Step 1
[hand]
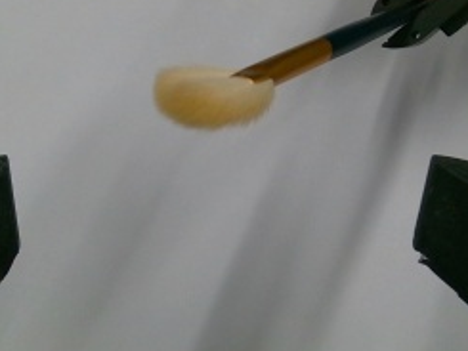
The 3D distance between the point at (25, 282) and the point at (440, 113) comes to 21.0 cm.
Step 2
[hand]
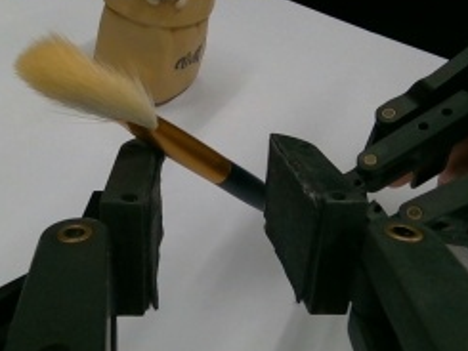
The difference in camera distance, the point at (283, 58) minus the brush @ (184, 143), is 29.4 cm.
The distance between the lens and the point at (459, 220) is 15.2 cm.
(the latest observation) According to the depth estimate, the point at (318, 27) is 46.3 cm from the camera.
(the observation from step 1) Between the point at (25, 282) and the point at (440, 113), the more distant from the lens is the point at (440, 113).
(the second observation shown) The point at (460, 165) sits 18.7 cm from the camera.
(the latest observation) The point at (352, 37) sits 46.7 cm from the camera.
